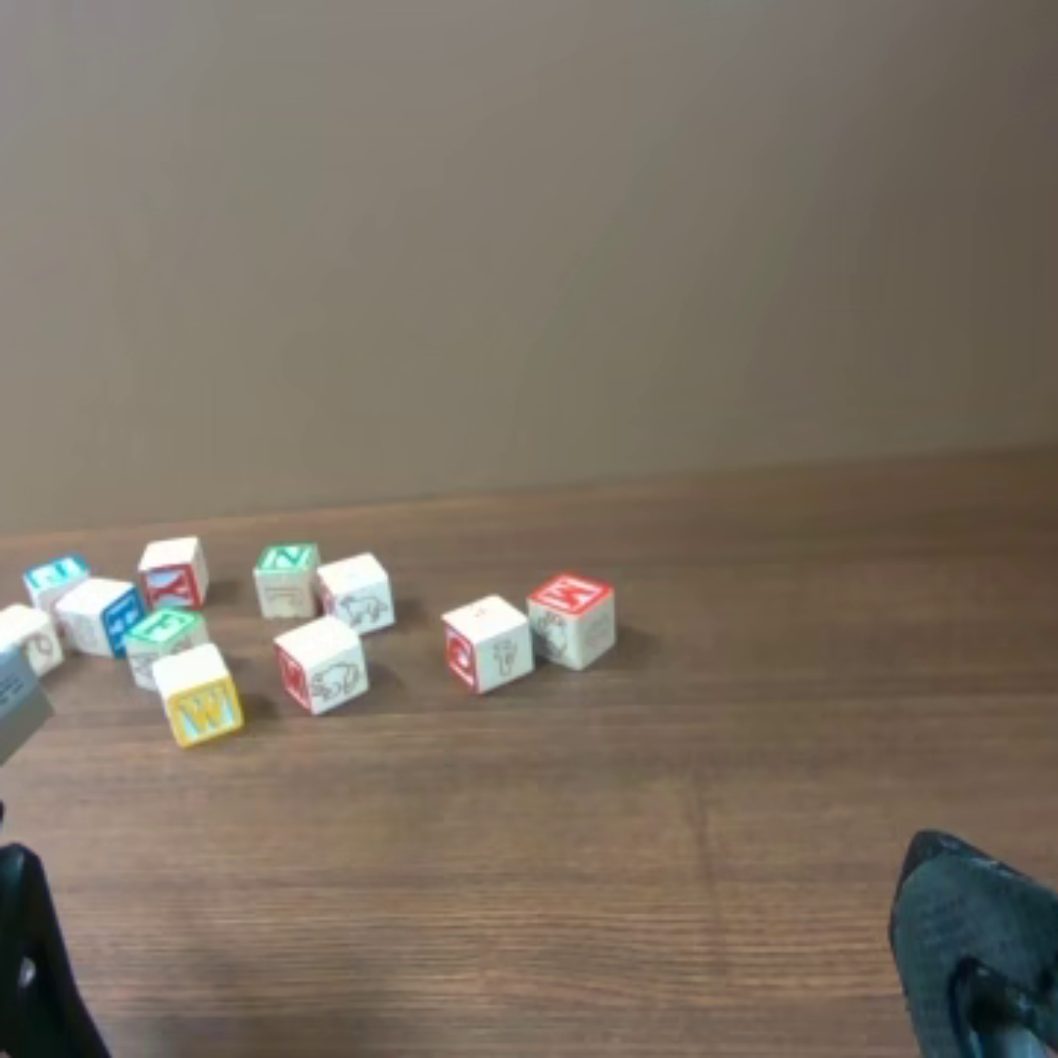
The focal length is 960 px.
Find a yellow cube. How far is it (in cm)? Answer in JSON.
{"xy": [192, 674], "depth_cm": 42.1}
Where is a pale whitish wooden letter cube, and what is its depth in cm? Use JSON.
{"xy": [486, 627], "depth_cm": 43.1}
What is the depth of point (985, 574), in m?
0.473
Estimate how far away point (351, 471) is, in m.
0.637
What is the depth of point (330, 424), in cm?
62.4
